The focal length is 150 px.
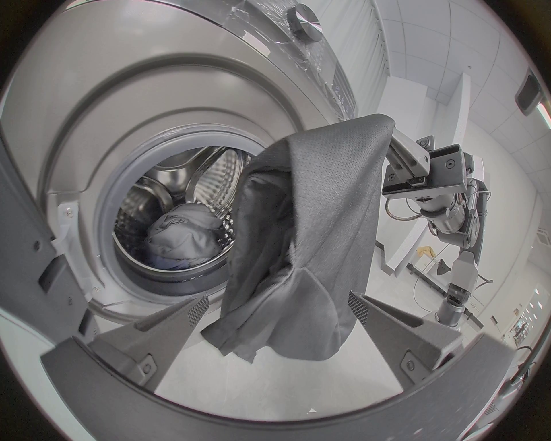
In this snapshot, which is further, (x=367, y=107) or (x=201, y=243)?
(x=367, y=107)

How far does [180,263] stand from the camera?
300mm

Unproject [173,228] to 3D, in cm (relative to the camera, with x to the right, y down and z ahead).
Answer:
(-22.5, 1.9, 29.1)

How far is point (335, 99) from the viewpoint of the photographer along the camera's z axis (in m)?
0.21

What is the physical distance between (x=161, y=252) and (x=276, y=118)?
13.33 inches

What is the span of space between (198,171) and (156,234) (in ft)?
0.75

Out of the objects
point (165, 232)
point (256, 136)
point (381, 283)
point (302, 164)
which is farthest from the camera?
point (381, 283)

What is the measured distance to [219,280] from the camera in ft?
1.04

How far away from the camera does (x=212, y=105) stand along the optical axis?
0.12 metres

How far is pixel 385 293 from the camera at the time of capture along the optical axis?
3.611 ft

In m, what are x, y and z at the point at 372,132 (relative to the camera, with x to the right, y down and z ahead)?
(0.073, -0.065, 0.089)

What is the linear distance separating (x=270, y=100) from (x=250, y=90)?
1.27 inches

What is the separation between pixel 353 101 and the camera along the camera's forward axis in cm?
27.4

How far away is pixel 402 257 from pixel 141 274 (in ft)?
6.83

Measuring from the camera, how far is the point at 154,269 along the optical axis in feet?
0.80

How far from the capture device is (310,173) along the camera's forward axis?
0.08 meters

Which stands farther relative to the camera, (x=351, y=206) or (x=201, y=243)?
(x=201, y=243)

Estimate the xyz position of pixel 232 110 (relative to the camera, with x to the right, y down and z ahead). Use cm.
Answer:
(-4.8, -12.2, 14.1)

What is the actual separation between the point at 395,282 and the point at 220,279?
191.6 centimetres

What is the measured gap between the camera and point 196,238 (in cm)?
33.2

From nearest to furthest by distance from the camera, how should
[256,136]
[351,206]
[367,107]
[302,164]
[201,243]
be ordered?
[302,164]
[351,206]
[256,136]
[201,243]
[367,107]

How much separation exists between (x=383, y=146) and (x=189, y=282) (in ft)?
1.28
